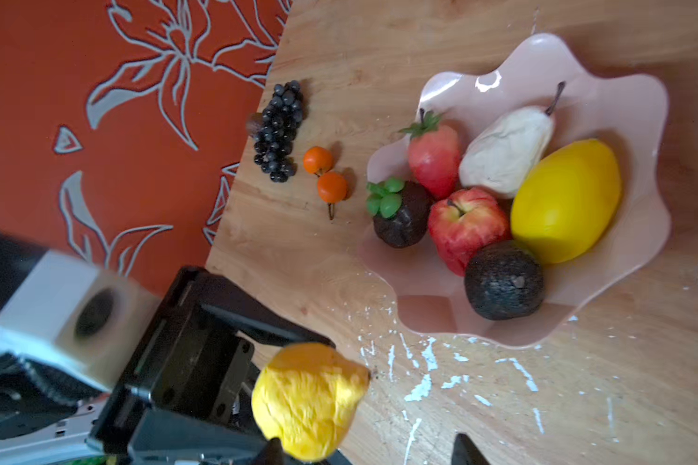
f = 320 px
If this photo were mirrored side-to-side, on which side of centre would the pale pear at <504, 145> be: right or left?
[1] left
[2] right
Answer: 1
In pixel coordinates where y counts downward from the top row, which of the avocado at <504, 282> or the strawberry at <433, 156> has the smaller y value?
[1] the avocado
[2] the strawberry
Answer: 2
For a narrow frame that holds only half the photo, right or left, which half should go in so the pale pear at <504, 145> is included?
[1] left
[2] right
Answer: 2
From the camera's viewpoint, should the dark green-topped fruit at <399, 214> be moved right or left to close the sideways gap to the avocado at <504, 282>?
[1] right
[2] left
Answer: 1
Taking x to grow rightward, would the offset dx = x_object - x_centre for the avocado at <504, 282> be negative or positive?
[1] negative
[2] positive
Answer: 2
